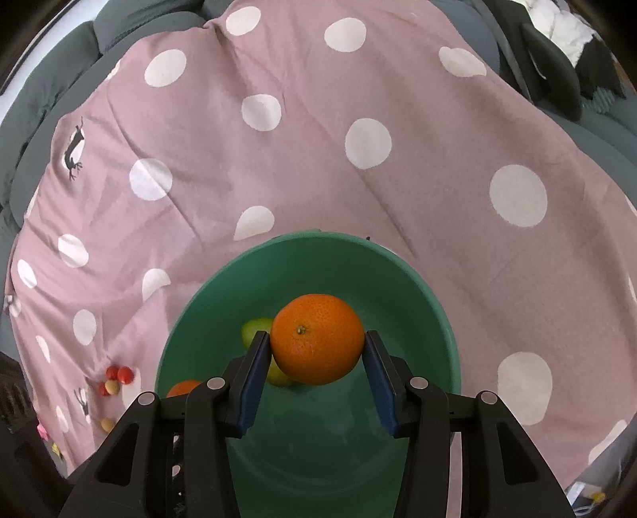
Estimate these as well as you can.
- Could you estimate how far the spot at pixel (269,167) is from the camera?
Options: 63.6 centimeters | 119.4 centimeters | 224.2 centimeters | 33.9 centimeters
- 33.9 centimeters
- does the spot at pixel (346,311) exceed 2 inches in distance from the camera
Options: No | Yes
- Yes
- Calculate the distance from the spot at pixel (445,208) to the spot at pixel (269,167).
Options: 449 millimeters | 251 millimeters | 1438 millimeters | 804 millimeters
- 251 millimeters
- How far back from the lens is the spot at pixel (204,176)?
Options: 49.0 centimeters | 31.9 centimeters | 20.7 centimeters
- 31.9 centimeters
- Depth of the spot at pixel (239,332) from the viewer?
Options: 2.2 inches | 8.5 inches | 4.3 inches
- 8.5 inches
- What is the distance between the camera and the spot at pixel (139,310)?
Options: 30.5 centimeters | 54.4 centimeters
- 30.5 centimeters
